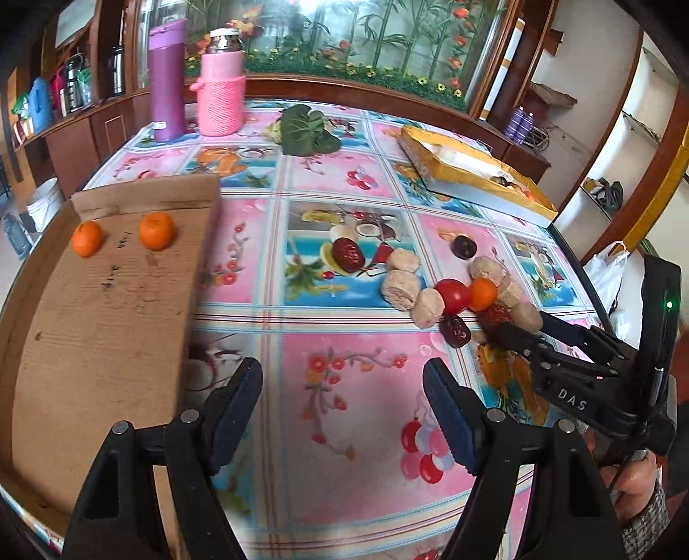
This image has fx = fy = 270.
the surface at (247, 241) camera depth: 0.218 meters
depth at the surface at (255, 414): 0.138 meters
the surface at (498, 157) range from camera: 1.171 meters
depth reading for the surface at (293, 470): 0.122 meters
